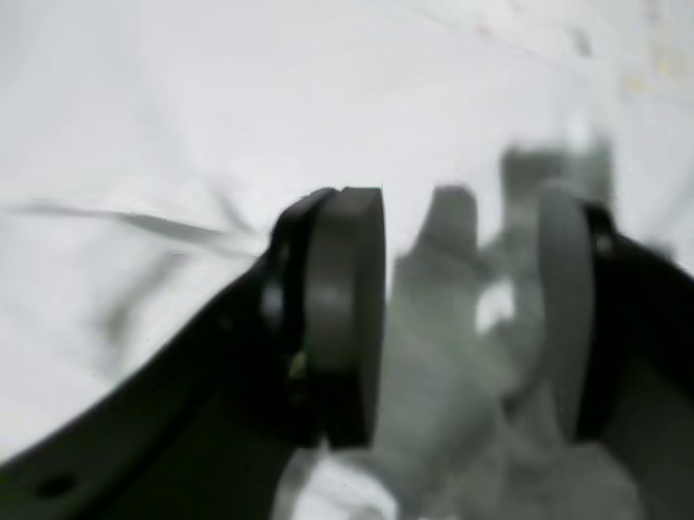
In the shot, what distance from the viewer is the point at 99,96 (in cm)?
27.2

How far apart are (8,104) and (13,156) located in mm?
22

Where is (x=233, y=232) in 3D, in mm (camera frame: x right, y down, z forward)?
(-44, -11, 257)

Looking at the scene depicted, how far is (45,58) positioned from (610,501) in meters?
0.290

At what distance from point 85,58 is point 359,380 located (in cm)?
23.5

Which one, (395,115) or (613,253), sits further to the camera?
(395,115)

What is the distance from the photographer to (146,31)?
10.76 inches

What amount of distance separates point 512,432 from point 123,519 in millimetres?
197

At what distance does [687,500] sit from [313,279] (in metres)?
0.055

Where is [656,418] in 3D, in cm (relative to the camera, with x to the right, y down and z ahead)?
(3.9, 2.0, 7.3)

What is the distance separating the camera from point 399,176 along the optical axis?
25.3 cm

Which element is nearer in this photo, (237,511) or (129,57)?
(237,511)

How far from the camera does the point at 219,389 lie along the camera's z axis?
7.5 centimetres

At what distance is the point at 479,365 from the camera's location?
0.782ft

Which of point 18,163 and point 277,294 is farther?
point 18,163

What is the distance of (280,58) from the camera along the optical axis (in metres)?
0.267

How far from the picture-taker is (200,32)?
0.890 ft

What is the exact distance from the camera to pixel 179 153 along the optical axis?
266mm

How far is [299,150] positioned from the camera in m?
0.260

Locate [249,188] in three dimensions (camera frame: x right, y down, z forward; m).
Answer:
(-0.038, -0.029, 0.260)

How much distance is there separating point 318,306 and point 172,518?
1.20 inches
